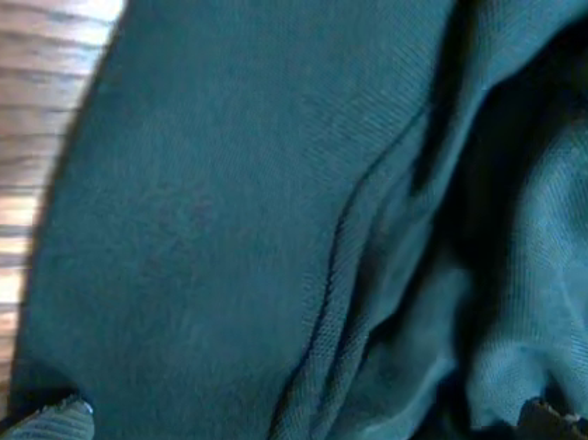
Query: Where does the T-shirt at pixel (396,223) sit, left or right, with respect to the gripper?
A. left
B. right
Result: B
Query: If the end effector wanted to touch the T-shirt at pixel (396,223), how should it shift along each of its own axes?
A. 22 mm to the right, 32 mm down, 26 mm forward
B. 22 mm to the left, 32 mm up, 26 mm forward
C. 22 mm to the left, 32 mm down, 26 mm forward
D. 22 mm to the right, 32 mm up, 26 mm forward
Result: D
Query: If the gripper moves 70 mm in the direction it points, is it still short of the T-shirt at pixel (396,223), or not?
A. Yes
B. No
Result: B
